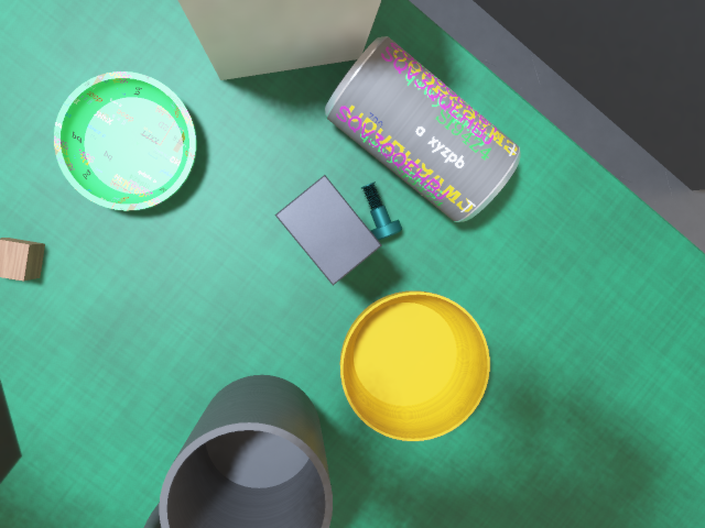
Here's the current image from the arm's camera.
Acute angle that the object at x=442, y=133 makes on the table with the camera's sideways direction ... 38 degrees
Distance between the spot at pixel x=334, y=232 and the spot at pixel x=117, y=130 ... 19.9 centimeters
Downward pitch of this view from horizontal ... 84 degrees
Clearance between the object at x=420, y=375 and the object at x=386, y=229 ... 3.9 centimeters
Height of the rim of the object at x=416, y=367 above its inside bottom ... 4.0 centimeters
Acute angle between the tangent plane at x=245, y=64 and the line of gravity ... 0 degrees
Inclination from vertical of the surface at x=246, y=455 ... 90 degrees
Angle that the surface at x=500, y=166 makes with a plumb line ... 79 degrees
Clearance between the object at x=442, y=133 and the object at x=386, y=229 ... 1.5 centimeters
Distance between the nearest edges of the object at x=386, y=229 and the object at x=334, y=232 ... 0.9 centimeters
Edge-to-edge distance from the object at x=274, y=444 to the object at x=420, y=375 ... 2.5 centimeters
